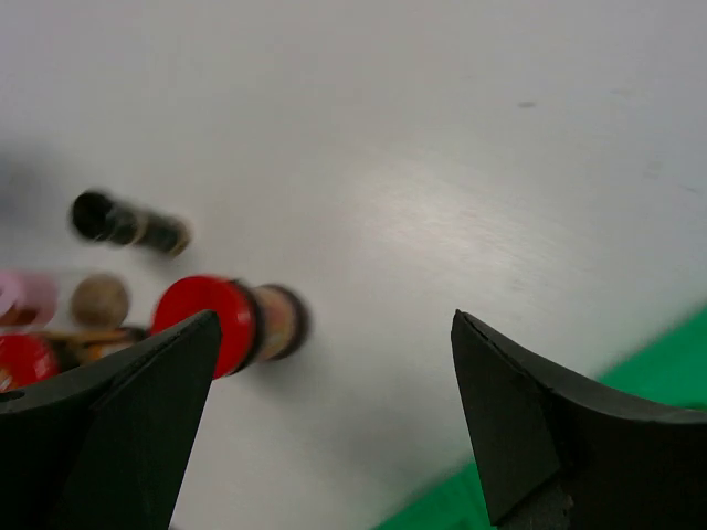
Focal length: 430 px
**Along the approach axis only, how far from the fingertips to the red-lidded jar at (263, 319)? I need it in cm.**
8.3 cm

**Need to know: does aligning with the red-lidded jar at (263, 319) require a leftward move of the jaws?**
yes

